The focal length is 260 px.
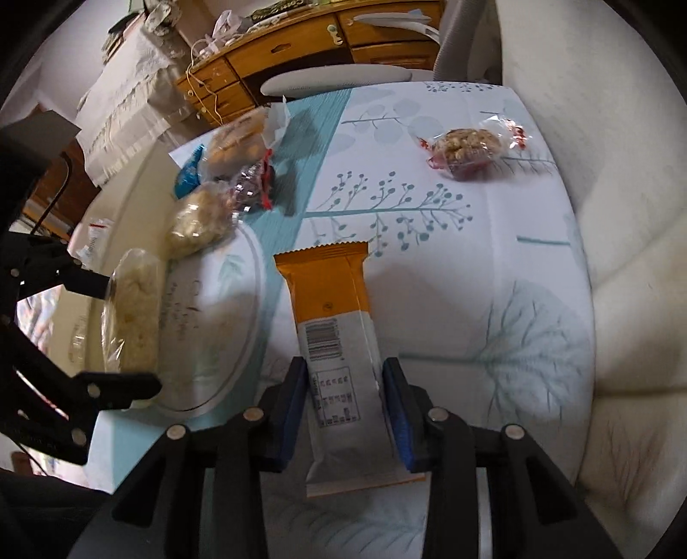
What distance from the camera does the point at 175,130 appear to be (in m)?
0.941

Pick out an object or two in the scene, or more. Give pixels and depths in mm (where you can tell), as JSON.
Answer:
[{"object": "long orange-and-white packet", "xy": [331, 318], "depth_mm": 122}, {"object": "white cushion", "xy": [623, 301]}, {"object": "peanut bar", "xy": [466, 151], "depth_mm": 150}, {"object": "leaf-print tablecloth", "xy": [430, 267], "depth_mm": 158}]

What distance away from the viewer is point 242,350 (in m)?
0.178

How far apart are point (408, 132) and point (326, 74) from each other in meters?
0.193

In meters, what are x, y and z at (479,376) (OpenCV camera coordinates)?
(0.075, 0.045, 0.128)

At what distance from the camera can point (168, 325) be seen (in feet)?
0.698

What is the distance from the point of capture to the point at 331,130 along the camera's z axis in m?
0.235

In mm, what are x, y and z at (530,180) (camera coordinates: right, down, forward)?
(145, -91, 154)

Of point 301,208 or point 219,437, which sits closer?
point 219,437

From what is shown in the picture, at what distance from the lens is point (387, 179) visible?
19.1cm

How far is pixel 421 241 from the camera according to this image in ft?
0.542

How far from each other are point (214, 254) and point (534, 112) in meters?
0.372

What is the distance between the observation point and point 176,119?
2.991 feet

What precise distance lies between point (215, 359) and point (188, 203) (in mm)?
158

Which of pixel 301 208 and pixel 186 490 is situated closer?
pixel 186 490

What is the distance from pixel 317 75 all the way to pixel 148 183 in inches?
10.55

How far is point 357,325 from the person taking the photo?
120mm

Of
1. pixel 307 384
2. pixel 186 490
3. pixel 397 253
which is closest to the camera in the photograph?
pixel 186 490
